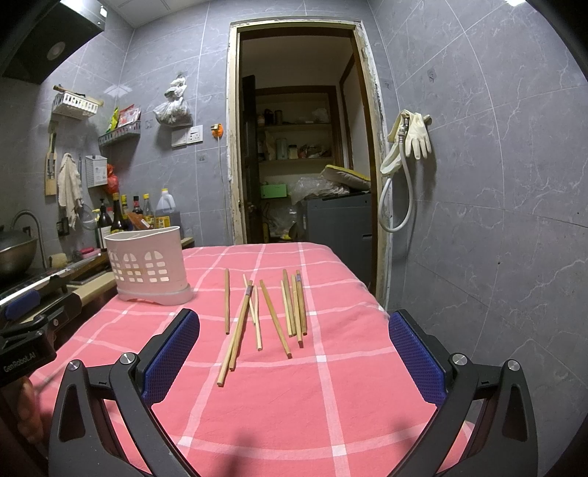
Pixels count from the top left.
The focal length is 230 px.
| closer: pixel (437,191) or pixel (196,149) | Pixel (437,191) |
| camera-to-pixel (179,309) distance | 328 millimetres |
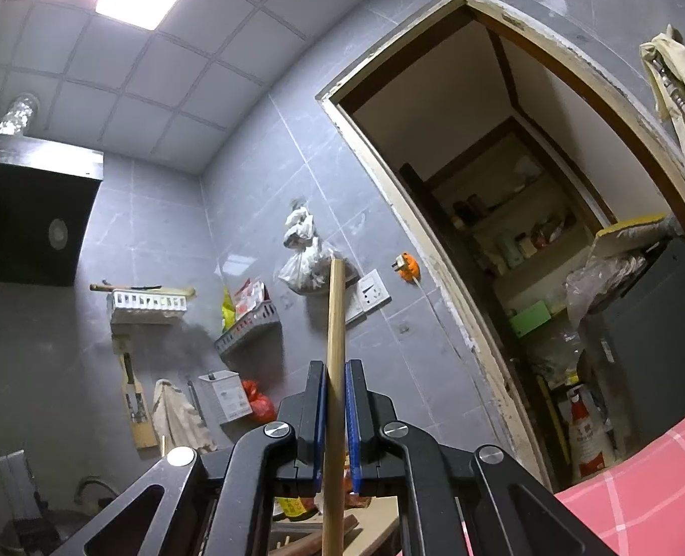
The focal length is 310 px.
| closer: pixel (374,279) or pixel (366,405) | Pixel (366,405) |
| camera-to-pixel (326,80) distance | 1000 millimetres |
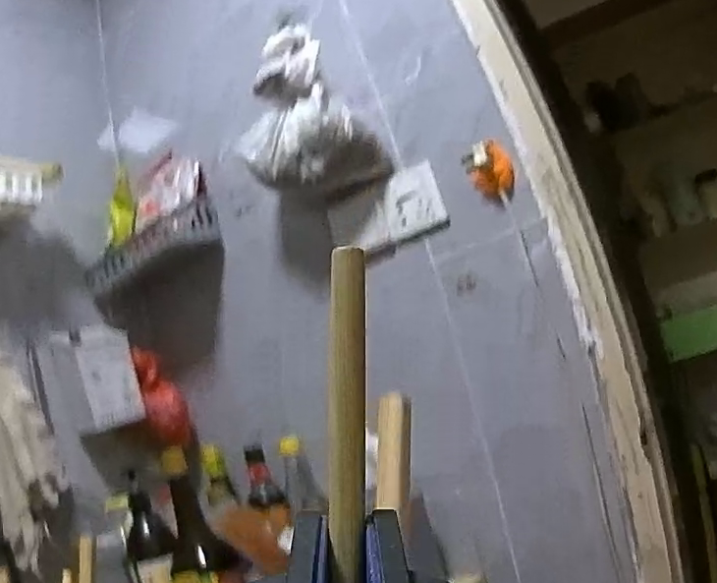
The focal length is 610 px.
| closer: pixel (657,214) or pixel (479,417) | Pixel (479,417) |
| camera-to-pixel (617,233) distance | 1435 millimetres |
